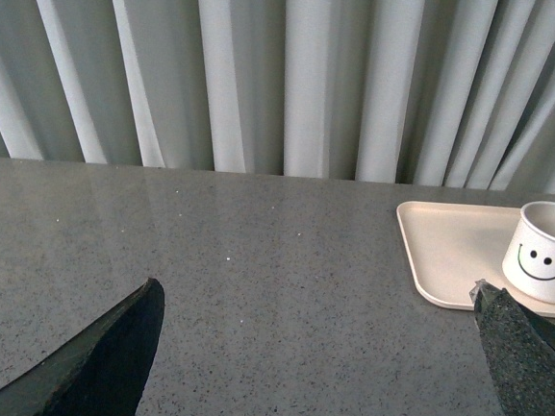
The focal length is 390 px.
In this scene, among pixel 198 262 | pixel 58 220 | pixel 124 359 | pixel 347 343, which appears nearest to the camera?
pixel 124 359

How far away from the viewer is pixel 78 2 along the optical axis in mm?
608

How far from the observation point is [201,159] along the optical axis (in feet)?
2.542

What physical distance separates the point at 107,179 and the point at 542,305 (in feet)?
2.291

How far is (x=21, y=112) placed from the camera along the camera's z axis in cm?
72.3

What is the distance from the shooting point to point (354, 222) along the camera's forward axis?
0.589 meters

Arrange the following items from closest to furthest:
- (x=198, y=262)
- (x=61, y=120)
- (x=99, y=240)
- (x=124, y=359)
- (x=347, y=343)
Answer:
(x=124, y=359), (x=347, y=343), (x=198, y=262), (x=99, y=240), (x=61, y=120)

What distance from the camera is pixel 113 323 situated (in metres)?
0.079

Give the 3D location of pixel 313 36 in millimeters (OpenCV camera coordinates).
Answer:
(54, -260, 580)

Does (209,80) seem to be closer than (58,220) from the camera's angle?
No

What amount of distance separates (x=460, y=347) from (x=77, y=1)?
722 millimetres

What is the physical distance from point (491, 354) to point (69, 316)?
0.439 m

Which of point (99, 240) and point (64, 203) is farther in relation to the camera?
point (64, 203)

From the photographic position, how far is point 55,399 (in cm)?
6.0

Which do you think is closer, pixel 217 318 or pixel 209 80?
pixel 217 318

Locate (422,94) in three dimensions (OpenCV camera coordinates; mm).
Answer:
(244, -190, 642)

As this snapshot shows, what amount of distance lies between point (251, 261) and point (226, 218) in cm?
11.6

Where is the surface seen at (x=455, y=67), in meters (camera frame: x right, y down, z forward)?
(0.267, -0.211, 0.573)

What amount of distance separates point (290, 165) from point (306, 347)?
1.310 ft

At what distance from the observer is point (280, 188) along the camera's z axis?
0.683m

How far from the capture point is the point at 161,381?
35.0 cm

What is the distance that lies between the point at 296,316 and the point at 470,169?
0.454 meters

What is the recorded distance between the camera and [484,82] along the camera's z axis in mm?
578
